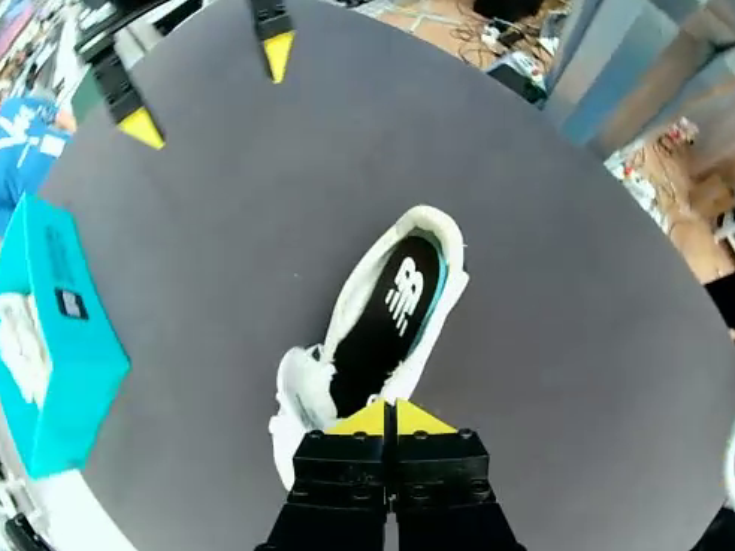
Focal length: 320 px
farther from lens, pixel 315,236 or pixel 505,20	pixel 505,20
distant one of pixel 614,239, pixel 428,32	pixel 428,32
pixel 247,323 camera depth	33.1 centimeters
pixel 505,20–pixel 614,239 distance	187.4 centimeters
